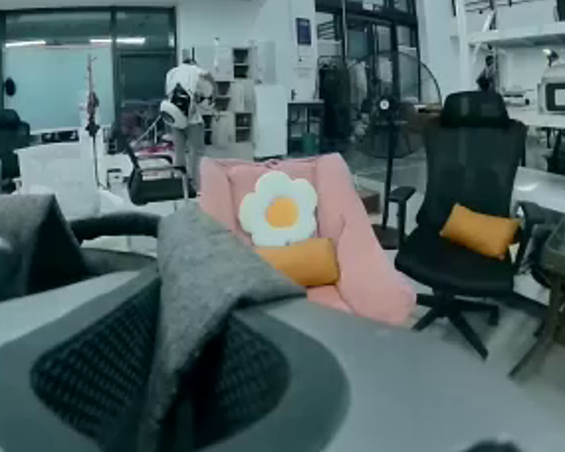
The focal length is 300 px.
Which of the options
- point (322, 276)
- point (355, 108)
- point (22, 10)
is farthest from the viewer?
point (355, 108)

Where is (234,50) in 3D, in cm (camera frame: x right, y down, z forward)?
(-52.0, -231.1, 354.6)

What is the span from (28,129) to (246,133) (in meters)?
2.821

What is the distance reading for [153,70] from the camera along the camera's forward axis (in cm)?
362.3

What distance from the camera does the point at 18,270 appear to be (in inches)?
4.30

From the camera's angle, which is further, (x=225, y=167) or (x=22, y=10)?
(x=22, y=10)

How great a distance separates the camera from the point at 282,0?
4022mm

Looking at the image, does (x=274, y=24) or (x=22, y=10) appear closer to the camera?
(x=22, y=10)

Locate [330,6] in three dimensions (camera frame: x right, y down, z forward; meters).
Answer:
(1.175, -3.904, 4.821)

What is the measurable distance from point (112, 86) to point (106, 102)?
0.832 feet

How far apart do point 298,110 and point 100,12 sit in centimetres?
343.8

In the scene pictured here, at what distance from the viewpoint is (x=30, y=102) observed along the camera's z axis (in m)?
2.854

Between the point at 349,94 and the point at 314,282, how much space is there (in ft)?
15.087

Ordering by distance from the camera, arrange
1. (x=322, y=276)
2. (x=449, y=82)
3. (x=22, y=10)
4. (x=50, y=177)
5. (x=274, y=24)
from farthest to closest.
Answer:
(x=449, y=82)
(x=274, y=24)
(x=22, y=10)
(x=50, y=177)
(x=322, y=276)

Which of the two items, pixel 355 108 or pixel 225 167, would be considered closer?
pixel 225 167

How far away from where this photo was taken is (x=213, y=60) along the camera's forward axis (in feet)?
11.105

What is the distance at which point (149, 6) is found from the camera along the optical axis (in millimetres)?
3207

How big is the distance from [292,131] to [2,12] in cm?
482.9

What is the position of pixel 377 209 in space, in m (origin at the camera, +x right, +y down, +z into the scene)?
(0.949, -0.142, 3.188)

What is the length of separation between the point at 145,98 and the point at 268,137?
1.897m

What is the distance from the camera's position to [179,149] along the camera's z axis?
325.2cm

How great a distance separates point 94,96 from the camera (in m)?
2.619

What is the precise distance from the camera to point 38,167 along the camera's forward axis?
4.553ft
